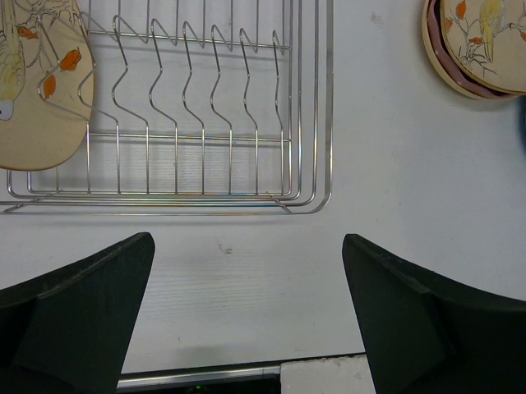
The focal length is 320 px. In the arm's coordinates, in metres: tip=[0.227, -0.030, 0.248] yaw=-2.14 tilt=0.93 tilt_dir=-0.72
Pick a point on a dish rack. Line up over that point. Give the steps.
Dish rack: at (205, 123)
Spot straight below the gripper: (216, 222)
Offset right in the image ~ -0.013 m
Offset up in the image ~ 0.116 m
Image right, in the arm's axes = (cos(yaw), sin(yaw)) = (cos(-2.14), sin(-2.14)) = (-0.539, -0.842)
Image up, in the arm's axes = (-sin(yaw), cos(yaw)) = (0.842, -0.539)
Move = offset right * image right + offset up * image up = -0.013 * (-0.539, -0.842) + 0.116 * (0.842, -0.539) = (0.105, -0.052) m
New position = tip + move = (0.227, -0.030) + (0.105, -0.052) = (0.332, -0.082) m
Distance to move = sqrt(0.105**2 + (-0.052)**2) = 0.117 m
Already lined up (within 0.02 m)? 0.117 >= 0.02, so no
